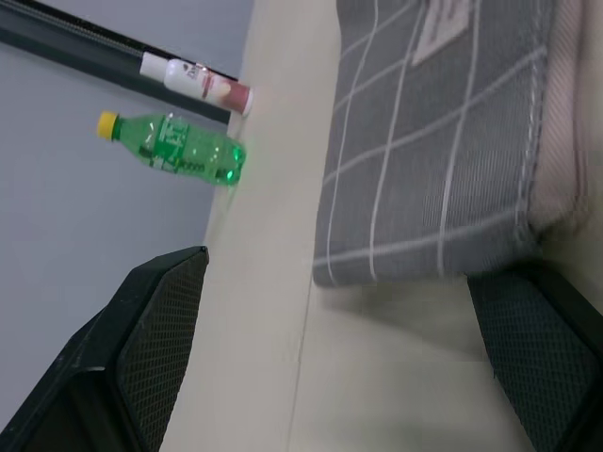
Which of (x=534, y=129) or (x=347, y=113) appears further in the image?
(x=347, y=113)

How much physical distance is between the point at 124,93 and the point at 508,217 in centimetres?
93.8

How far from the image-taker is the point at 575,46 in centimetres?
7.6

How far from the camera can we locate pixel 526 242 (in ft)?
0.248

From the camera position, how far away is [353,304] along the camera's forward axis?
0.535 ft

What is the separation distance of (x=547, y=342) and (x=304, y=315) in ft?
0.506

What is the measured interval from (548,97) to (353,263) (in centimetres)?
8.1

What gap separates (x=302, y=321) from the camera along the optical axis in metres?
0.211

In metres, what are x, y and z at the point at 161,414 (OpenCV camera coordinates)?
(-0.027, 0.036, 0.070)

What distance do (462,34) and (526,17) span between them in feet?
0.077

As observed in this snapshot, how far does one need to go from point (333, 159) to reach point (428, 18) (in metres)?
0.067

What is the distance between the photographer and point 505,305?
78 millimetres

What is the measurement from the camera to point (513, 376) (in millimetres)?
76

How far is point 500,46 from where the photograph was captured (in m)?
0.087

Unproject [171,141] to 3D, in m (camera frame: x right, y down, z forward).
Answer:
(-0.148, -0.098, 0.424)

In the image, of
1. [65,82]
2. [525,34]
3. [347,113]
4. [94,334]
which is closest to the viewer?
[94,334]

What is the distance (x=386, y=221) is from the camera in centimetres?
11.9

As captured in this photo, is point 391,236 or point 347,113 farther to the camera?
point 347,113

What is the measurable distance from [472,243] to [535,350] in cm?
2.5

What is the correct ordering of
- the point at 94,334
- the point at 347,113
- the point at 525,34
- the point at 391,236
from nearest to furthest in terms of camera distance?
the point at 94,334 → the point at 525,34 → the point at 391,236 → the point at 347,113

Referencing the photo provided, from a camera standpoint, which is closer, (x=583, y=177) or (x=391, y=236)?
(x=583, y=177)

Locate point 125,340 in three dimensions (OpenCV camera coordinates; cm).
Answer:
(-2.9, 1.8, 6.0)

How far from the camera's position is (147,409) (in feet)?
0.212
